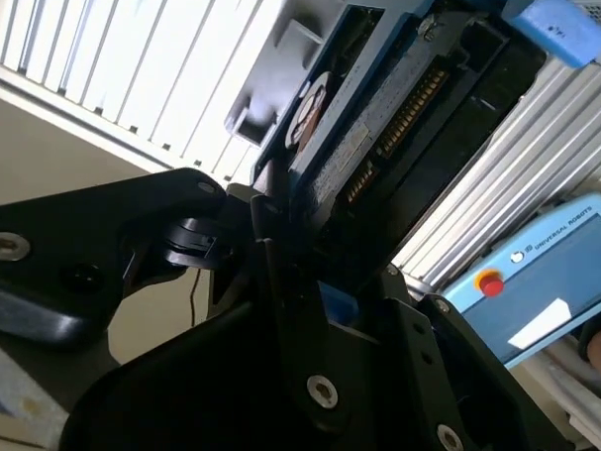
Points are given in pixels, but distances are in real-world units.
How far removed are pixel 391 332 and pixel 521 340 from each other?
0.63 meters

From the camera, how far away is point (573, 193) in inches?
20.46

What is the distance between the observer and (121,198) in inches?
3.36

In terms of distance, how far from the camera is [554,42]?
78mm

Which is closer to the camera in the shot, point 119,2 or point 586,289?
point 119,2

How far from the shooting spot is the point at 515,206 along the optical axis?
1.725 ft

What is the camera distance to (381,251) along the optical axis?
106 mm

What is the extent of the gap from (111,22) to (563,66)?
1.592 ft

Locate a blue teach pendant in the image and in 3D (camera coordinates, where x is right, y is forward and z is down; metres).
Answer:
(545, 281), at (0.343, 0.546, 0.078)

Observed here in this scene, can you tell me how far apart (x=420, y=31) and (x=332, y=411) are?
0.10m

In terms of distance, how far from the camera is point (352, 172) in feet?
0.34

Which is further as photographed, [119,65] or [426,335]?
[119,65]

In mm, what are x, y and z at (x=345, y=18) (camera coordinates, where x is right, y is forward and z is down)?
(20, 171, -91)

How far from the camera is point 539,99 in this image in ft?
1.48

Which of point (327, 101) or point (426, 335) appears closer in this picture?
point (426, 335)

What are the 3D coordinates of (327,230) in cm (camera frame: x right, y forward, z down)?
(0.7, 10.6, 0.1)

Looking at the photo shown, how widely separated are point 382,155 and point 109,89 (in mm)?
414

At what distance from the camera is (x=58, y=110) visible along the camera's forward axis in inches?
16.96
